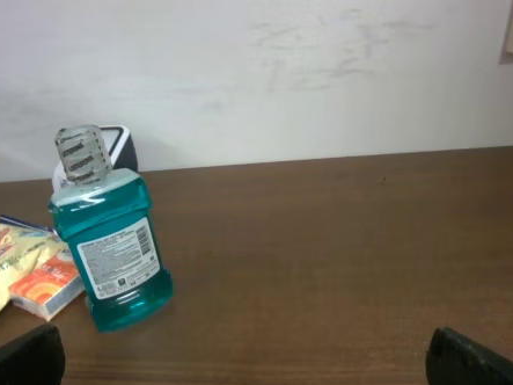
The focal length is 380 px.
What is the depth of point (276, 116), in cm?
59.2
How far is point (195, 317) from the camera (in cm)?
33.9
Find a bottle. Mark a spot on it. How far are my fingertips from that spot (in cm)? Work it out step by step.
Where the fingertips would meet: pixel (242, 345), depth ≈ 9.5 cm
Bottle: pixel (99, 208), depth ≈ 27.9 cm
Forward = object depth − fingertip depth = 27.9 − 9.5 = 18.4 cm
Right of the fingertips ≈ -10.7 cm
Down from the fingertips ≈ -3.4 cm
Distance = √(forward² + right² + down²) = √(18.4² + (-10.7)² + (-3.4)²) = 21.6 cm
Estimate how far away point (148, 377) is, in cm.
28.9
